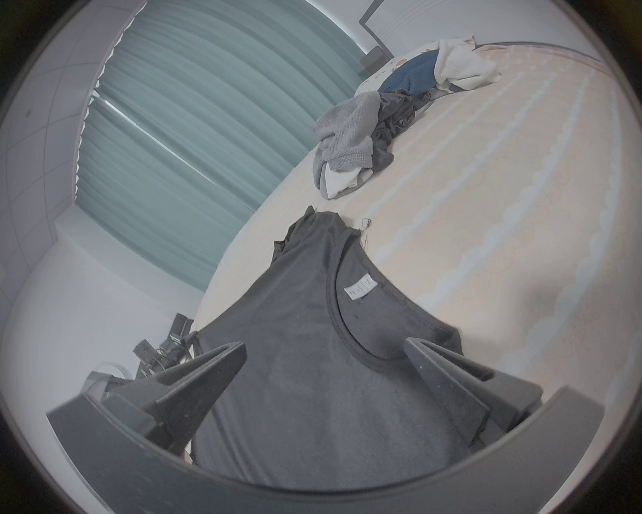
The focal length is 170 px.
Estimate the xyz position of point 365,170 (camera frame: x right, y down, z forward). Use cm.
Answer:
(8.3, -15.7, 29.4)

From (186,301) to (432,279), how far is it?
9.317ft

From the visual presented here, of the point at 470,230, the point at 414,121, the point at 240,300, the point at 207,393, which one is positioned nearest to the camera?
the point at 207,393

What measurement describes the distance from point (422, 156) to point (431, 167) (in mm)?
41

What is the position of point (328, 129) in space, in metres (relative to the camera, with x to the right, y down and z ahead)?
(0.016, -0.261, 0.308)

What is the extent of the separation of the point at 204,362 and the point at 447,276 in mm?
174

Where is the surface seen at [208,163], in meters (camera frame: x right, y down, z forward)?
(-0.993, -0.823, 1.260)

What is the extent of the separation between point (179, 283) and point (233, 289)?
2.362 meters

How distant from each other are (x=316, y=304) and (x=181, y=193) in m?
1.945

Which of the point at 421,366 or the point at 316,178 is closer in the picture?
the point at 421,366

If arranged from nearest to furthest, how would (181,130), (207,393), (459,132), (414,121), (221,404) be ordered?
(207,393) < (459,132) < (221,404) < (414,121) < (181,130)

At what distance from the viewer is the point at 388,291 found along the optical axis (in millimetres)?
158

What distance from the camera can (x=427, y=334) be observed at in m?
0.112

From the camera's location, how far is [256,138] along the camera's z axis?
1.197 m

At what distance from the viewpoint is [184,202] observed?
145.0cm

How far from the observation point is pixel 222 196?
1.488 metres

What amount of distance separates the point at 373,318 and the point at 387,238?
0.314ft

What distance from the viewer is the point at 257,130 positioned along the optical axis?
3.792 feet

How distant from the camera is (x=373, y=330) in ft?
0.485

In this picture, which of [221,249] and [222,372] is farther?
[221,249]

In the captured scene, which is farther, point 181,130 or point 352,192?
point 181,130

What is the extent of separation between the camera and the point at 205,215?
5.201ft

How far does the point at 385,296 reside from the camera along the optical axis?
0.158 metres
